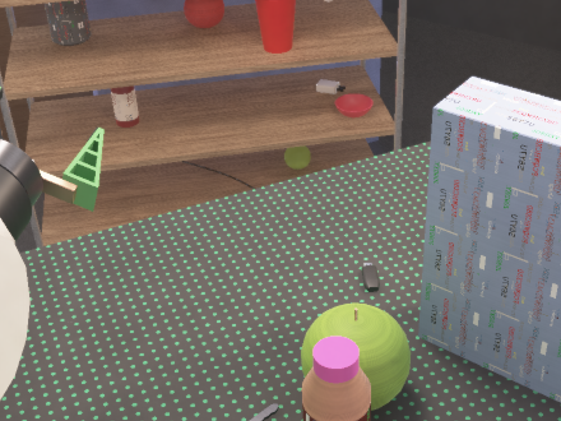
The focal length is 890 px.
The camera sees the box at (548, 240) at a depth of 61 cm.
From the look of it, the plug at (370, 277) is 79 cm from the camera.
From the viewpoint of this photo, the bottle at (335, 413) is 58 cm away.
The actual distance between pixel (509, 272) and the plug at (370, 277) is close to 17 cm.
The depth of pixel (551, 248) is 61 cm.
